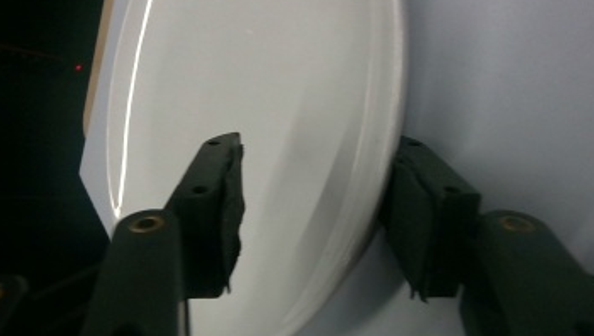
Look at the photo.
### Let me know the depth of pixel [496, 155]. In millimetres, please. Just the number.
85

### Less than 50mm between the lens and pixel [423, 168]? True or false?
False.

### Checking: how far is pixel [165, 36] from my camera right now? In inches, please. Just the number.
8.0

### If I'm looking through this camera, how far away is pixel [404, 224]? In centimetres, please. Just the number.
8.0

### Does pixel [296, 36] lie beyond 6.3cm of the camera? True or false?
True.

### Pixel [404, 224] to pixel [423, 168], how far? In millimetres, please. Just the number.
13

